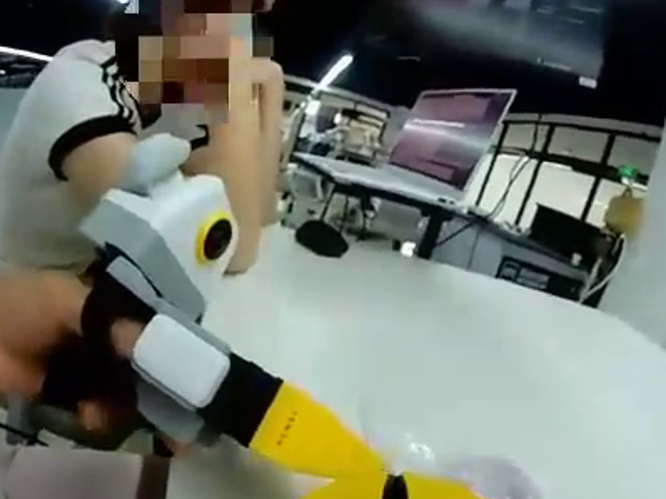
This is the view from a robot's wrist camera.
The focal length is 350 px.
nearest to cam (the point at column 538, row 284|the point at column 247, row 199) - The point at column 247, row 199.
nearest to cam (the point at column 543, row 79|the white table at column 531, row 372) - The white table at column 531, row 372.
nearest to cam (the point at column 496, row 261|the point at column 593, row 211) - The point at column 496, row 261.
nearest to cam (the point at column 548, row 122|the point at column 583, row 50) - The point at column 583, row 50.
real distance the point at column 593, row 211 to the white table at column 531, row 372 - 3.84 m.
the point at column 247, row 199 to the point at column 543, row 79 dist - 0.54 m.
